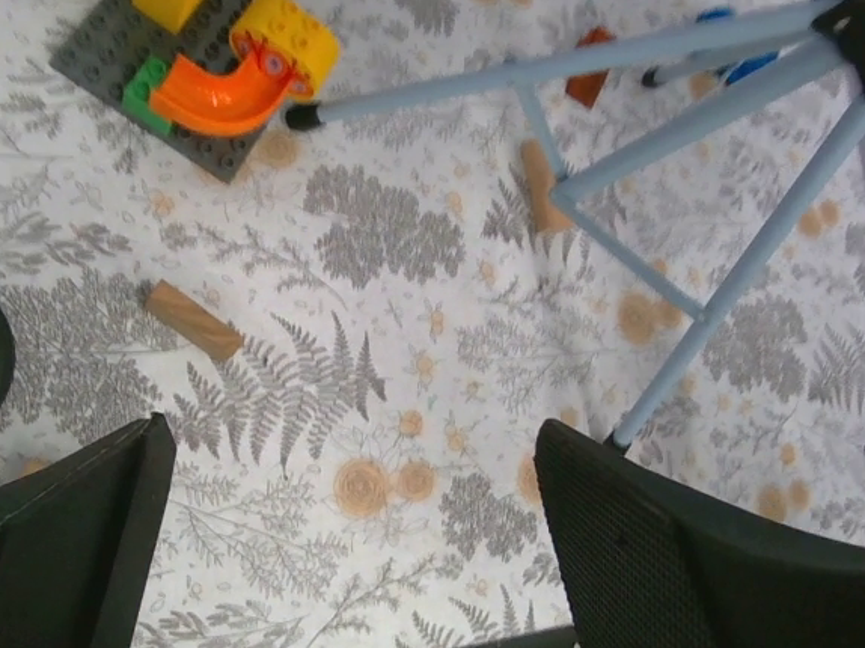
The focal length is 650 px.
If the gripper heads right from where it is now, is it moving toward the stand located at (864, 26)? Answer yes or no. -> yes
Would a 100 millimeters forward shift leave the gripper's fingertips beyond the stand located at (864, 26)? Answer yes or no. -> no
